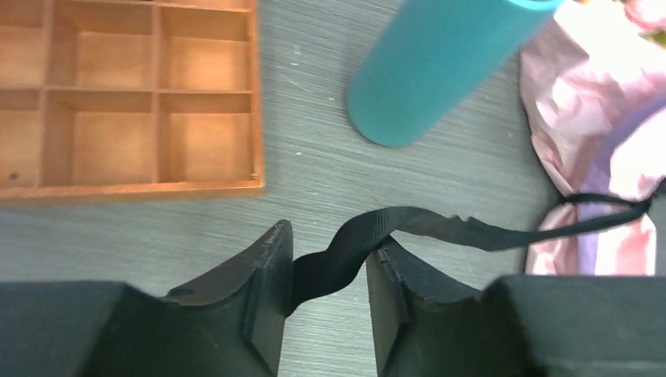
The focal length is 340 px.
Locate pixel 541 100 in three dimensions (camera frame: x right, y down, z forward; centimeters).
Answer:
(23.9, -10.4, 38.5)

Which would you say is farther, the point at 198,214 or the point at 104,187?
the point at 198,214

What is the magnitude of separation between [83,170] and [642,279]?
1.240 feet

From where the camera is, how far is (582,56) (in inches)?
13.76

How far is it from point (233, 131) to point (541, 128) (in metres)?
0.35

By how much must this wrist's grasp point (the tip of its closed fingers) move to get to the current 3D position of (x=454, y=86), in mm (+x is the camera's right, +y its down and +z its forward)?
(92, -95, 100)

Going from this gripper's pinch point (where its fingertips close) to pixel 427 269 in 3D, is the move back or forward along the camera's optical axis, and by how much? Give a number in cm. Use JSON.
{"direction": "back", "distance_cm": 5.7}

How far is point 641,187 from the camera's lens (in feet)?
1.10

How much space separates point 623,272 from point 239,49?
0.46 metres

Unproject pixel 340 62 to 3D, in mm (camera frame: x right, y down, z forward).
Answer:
(9, -146, 384)

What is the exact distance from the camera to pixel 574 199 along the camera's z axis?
0.37 m

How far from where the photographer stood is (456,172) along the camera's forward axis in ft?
1.27

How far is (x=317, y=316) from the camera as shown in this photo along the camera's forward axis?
1.077 ft

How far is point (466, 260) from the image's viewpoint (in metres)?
0.37

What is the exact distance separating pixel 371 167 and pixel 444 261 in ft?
0.42

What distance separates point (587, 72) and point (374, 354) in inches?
14.28

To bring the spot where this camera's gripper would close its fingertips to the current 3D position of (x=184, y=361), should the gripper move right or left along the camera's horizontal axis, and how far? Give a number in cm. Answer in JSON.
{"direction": "left", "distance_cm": 2.0}

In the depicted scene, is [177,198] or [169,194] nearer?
[169,194]

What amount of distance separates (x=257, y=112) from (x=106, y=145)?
0.484 feet

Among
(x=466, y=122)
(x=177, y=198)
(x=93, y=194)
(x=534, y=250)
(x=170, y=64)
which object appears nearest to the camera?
(x=93, y=194)

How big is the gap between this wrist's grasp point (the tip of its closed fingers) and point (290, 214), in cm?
19.6

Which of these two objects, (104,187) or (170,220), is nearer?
(104,187)

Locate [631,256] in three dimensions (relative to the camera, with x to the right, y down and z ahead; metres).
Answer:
(0.303, 0.067, 0.340)

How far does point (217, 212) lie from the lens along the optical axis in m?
0.33

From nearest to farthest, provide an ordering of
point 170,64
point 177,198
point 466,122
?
point 177,198
point 170,64
point 466,122

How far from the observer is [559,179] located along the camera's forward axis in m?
0.39

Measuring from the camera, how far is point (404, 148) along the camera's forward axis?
379 millimetres
